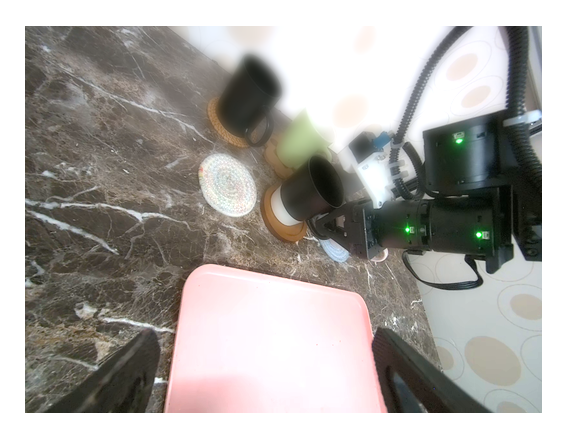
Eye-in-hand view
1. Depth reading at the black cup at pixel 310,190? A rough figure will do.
13 inches.
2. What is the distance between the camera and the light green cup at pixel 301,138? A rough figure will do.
16 inches.
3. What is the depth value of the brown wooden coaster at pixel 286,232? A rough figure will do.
15 inches.
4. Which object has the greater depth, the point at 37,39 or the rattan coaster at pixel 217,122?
The rattan coaster at pixel 217,122.
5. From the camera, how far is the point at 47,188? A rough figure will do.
8 inches.
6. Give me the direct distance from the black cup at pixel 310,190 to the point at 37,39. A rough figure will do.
15 inches.
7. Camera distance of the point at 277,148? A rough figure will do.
18 inches.
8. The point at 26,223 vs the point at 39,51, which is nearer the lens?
The point at 26,223.
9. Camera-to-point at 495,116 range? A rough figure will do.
8 inches.
